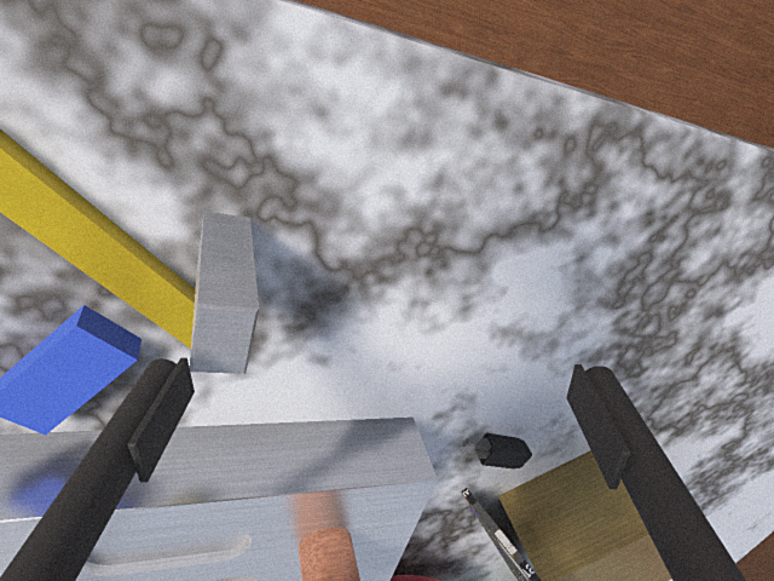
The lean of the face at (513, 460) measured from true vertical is 89 degrees.
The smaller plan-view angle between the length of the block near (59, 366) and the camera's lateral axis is 36 degrees.
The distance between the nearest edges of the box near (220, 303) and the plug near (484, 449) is 17.3 centimeters.
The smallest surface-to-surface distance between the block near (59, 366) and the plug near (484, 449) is 18.8 centimeters.
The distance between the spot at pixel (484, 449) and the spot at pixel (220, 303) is 21.2 centimeters.
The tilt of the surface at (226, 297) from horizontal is 90 degrees.
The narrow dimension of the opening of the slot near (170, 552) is 2.5 centimeters.
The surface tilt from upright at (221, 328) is 90 degrees.
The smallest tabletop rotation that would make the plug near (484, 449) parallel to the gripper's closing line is 28 degrees.
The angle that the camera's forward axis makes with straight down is 39 degrees.
